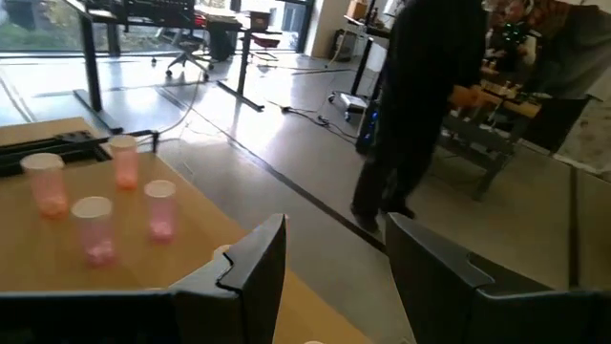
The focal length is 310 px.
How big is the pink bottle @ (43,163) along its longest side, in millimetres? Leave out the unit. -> 67
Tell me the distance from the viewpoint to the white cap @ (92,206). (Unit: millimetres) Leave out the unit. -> 253
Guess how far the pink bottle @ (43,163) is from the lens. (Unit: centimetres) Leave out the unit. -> 28.1
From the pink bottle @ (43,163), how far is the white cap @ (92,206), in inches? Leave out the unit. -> 3.1
